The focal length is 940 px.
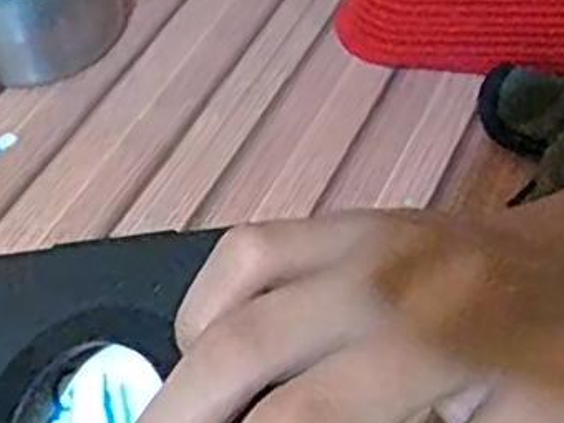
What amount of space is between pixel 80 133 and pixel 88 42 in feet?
0.15

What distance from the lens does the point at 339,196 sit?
39.6cm

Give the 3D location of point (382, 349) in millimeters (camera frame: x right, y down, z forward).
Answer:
(21, 28, 193)

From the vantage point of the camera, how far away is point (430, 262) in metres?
0.21

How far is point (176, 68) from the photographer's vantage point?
0.44 meters

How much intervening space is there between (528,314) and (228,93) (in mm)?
250

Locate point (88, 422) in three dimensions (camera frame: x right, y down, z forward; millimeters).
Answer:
(-48, 53, 255)

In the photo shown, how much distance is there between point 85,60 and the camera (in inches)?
17.50

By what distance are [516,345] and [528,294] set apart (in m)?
0.01

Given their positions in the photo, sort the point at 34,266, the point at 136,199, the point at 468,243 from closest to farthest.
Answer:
1. the point at 468,243
2. the point at 34,266
3. the point at 136,199

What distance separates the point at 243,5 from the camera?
1.508 feet

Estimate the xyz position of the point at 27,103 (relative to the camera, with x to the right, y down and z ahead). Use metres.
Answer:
(-0.111, -0.048, 0.434)

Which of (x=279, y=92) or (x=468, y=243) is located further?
(x=279, y=92)

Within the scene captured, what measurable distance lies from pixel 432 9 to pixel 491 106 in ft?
0.17

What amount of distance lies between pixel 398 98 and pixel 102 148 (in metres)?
0.13

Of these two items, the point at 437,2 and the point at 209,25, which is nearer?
the point at 437,2

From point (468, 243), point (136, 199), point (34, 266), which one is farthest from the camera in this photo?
point (136, 199)

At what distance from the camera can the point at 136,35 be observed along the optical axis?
0.45 meters

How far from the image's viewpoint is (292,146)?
1.341ft

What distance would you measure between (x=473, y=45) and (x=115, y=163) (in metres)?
0.16

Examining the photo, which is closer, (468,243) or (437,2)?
(468,243)

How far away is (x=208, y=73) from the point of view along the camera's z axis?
43.6 cm

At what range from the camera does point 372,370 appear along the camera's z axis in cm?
19.0
